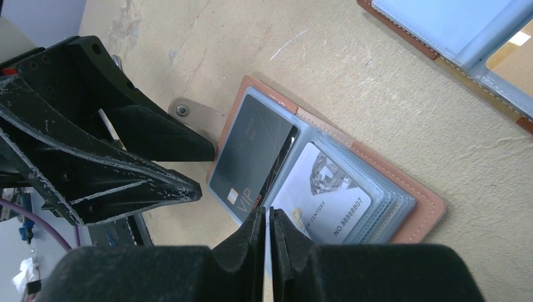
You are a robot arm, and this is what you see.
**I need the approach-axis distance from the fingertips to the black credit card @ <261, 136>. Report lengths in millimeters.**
59 millimeters

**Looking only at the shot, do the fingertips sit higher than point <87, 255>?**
yes

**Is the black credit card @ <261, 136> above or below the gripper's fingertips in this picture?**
above

